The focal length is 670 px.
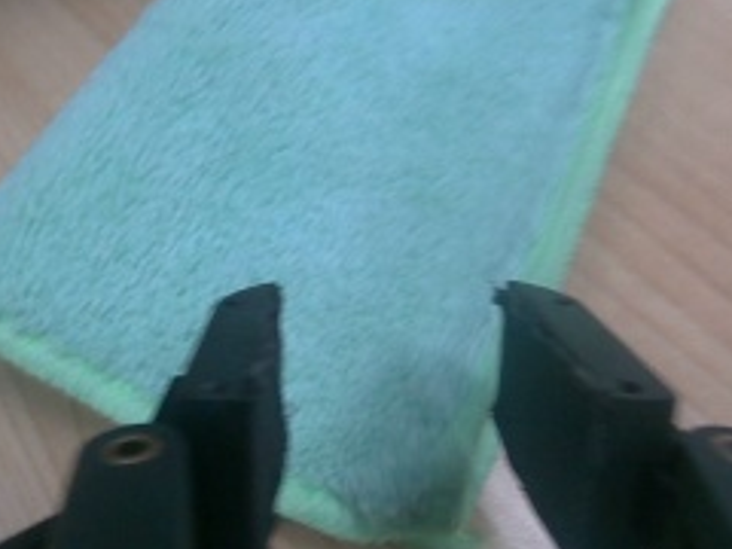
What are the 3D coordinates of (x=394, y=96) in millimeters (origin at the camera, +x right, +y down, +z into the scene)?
(7, -46, 174)

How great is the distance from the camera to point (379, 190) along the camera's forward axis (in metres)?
0.160

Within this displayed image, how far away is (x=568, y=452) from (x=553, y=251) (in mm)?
85

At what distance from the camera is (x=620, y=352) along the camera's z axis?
0.081m

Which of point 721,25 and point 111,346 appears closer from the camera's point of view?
point 111,346

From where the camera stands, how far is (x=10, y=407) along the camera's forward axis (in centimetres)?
13.7

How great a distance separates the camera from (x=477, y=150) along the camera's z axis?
167 mm

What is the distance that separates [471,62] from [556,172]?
39 millimetres

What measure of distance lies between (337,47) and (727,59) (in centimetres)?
10.8

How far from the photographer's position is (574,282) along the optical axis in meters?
0.153

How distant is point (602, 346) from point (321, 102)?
11.3 centimetres

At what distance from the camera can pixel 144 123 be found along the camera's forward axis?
6.49 inches

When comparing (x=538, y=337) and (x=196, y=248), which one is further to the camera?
(x=196, y=248)

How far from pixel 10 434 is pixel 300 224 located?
0.077m

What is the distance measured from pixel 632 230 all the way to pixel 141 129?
0.399 ft

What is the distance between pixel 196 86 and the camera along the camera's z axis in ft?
0.564

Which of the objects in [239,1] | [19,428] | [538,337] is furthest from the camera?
[239,1]

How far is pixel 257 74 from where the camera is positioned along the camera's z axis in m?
0.176

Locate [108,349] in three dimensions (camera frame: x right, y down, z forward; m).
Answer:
(-0.054, 0.016, 0.136)

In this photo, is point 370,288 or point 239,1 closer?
point 370,288

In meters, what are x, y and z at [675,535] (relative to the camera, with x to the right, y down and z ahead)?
(0.032, 0.027, 0.069)

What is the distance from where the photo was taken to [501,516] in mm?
128

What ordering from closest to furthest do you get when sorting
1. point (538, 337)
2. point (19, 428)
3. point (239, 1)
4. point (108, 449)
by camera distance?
point (108, 449), point (538, 337), point (19, 428), point (239, 1)
